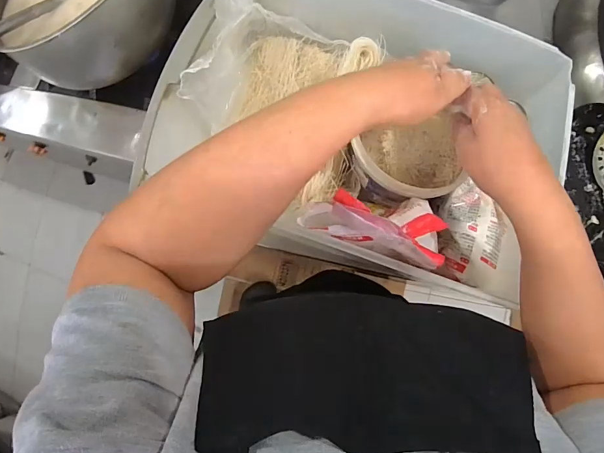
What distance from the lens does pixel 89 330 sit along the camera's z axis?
0.20 m

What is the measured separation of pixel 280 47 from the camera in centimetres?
50.6

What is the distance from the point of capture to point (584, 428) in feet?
0.70

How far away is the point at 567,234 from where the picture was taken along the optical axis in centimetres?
25.6

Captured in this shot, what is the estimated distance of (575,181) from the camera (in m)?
0.52

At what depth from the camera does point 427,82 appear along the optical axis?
274 millimetres

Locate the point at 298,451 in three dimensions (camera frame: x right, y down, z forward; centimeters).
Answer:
(-0.3, 10.9, 17.2)

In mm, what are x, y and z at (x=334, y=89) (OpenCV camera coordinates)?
(22, -92, 260)

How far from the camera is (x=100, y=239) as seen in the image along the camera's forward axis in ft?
0.86

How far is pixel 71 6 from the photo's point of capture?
44.8 cm

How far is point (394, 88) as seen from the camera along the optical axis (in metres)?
0.27

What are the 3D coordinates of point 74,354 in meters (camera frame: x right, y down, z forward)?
(-0.123, 0.071, 0.184)
